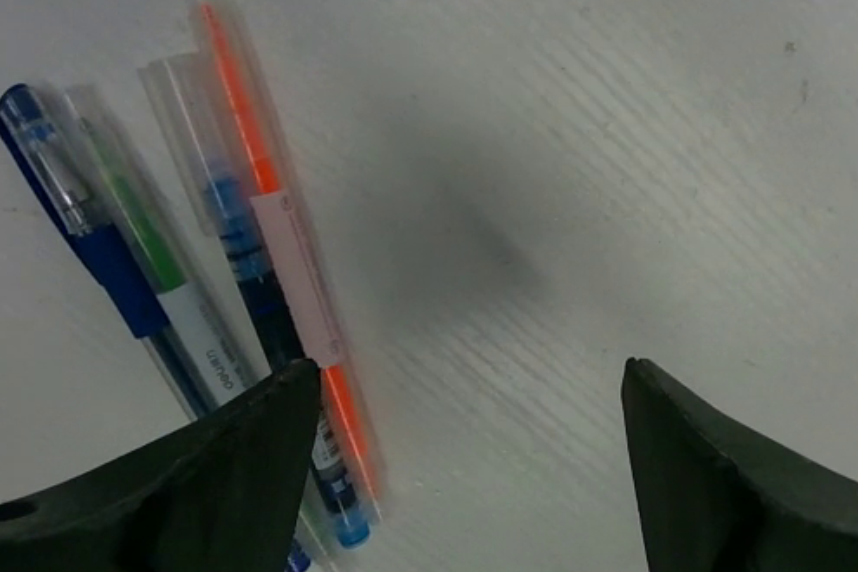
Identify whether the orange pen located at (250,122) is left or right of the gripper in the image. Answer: left
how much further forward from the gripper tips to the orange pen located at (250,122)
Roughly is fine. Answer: 2 in
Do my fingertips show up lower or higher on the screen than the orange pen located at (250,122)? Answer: lower
